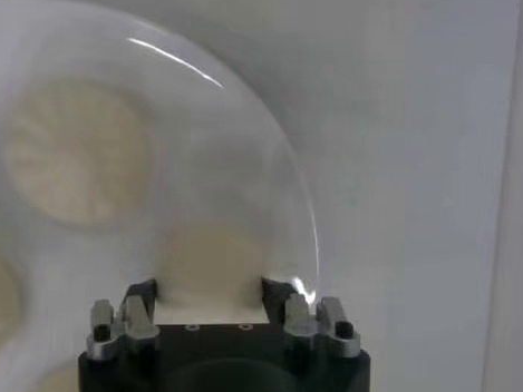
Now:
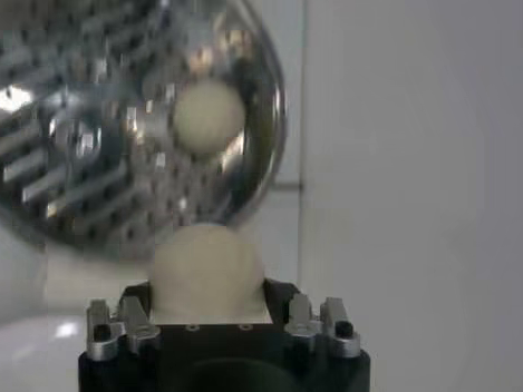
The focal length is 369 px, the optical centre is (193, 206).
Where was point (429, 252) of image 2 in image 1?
out of view
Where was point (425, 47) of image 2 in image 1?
out of view
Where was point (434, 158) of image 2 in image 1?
out of view
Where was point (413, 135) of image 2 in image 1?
out of view
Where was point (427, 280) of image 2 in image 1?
out of view
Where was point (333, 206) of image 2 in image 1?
out of view
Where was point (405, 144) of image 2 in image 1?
out of view
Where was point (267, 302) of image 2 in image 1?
on the gripper
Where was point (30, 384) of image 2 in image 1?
[25, 173]
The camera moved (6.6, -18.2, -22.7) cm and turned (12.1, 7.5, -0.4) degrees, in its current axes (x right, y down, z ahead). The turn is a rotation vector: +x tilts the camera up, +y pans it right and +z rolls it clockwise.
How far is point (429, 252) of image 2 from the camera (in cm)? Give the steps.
In image 1: out of view, so can't triangulate
Depth by eye: about 41.7 cm
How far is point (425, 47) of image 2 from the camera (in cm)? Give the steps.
In image 1: out of view, so can't triangulate
Depth by eye: about 46.6 cm
